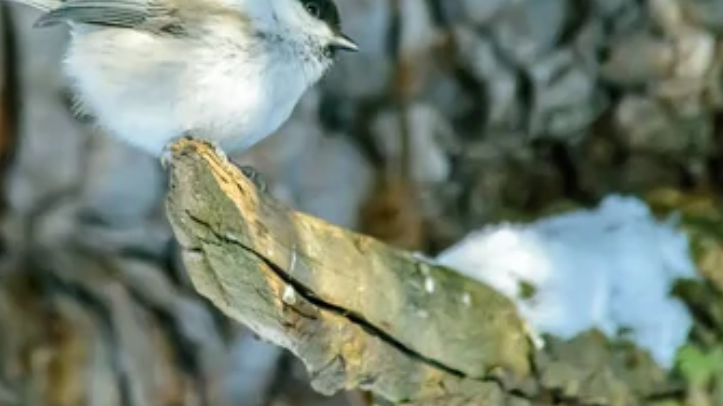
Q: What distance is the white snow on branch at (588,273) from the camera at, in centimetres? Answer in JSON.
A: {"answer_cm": 71.8}
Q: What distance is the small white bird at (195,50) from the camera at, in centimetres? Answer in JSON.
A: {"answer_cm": 74.1}
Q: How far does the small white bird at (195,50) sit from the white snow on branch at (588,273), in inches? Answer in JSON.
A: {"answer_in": 5.1}
